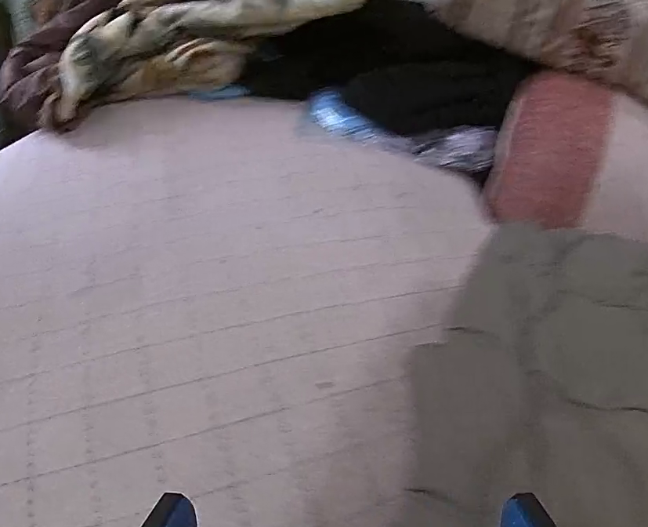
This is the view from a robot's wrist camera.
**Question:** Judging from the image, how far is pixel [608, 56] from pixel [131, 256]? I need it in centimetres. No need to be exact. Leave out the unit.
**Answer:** 55

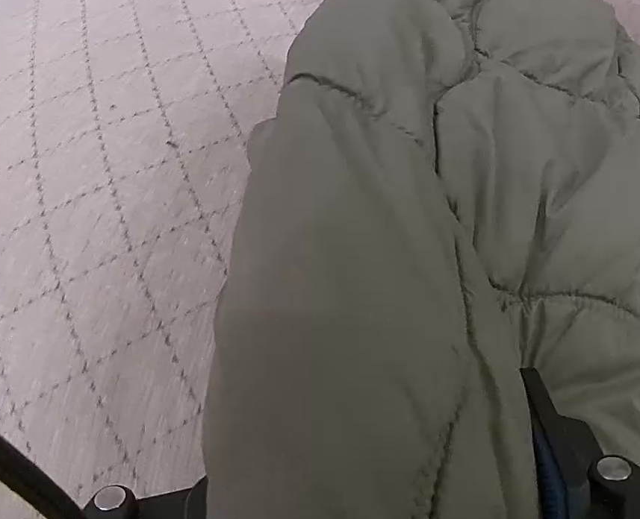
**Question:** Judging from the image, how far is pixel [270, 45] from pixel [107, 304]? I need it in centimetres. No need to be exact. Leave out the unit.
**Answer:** 18

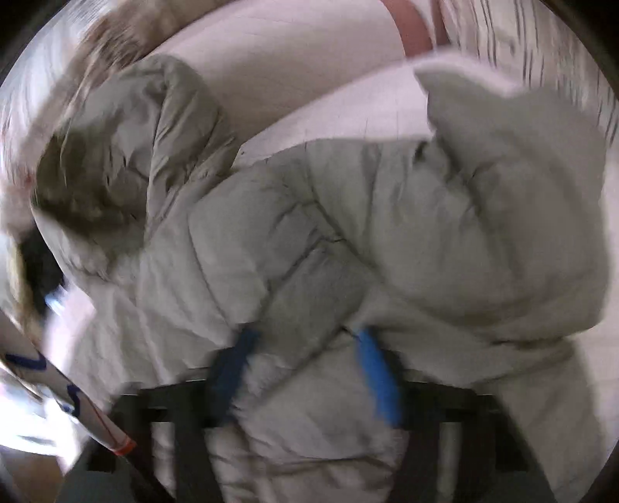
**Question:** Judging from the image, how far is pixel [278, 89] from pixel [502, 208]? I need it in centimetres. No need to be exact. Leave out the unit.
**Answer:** 30

